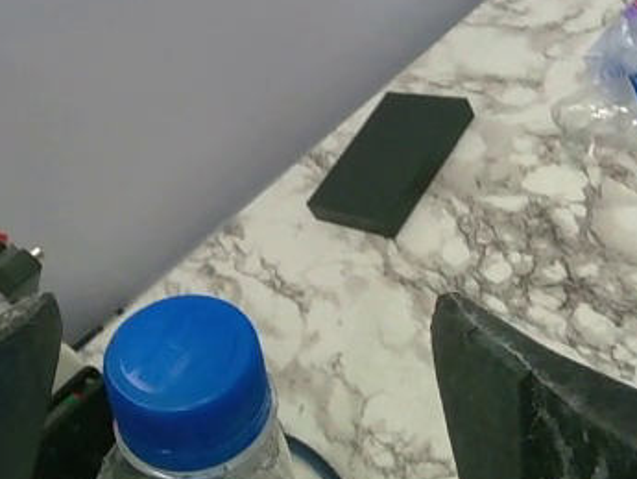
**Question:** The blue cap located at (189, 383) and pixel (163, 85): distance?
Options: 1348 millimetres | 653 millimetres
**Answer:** 653 millimetres

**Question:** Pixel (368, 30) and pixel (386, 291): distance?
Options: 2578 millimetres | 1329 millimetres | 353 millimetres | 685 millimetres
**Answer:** 353 millimetres

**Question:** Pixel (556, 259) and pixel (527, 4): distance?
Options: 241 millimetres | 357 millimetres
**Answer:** 357 millimetres

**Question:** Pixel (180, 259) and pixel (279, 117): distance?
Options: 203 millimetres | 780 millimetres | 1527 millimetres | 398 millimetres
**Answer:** 203 millimetres

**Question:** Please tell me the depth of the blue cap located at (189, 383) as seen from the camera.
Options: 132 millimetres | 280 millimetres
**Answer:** 132 millimetres

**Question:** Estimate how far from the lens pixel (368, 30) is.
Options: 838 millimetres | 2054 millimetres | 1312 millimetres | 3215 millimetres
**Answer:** 838 millimetres

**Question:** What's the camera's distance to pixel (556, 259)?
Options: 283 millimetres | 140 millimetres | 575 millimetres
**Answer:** 575 millimetres

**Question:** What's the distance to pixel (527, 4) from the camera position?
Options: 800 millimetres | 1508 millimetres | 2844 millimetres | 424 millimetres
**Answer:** 800 millimetres

